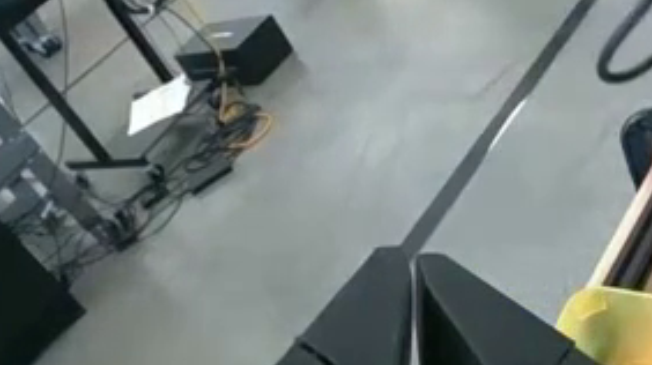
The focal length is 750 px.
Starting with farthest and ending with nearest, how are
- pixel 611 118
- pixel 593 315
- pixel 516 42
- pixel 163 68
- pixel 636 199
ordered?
pixel 163 68
pixel 516 42
pixel 611 118
pixel 636 199
pixel 593 315

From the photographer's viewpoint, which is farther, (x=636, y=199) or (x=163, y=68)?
(x=163, y=68)

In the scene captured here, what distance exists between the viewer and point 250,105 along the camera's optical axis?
10.724 feet

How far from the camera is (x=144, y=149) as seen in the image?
3430 mm

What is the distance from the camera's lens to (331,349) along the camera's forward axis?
75 millimetres

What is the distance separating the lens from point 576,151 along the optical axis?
2.033 m

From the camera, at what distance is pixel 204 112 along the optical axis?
3.420 meters

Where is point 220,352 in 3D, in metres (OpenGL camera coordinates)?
(-0.299, -0.484, -2.169)

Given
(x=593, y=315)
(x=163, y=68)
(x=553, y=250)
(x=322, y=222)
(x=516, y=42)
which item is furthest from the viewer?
(x=163, y=68)

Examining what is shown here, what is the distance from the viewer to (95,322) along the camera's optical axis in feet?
8.661

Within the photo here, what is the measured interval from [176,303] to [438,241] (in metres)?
0.924

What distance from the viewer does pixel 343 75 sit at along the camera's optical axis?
3.117m

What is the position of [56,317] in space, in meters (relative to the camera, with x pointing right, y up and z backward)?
(-0.952, -0.476, -2.685)

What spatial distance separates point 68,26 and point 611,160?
4755mm

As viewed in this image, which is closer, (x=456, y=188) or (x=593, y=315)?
(x=593, y=315)

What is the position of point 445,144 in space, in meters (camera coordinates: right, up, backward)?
(0.380, 0.123, -2.380)

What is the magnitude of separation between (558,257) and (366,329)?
1804 millimetres

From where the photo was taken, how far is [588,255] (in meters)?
1.742

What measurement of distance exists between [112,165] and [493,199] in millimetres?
1873

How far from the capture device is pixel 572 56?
2378mm

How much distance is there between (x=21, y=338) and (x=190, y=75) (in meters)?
1.464

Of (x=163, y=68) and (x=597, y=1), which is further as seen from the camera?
(x=163, y=68)

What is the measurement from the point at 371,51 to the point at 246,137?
0.639m
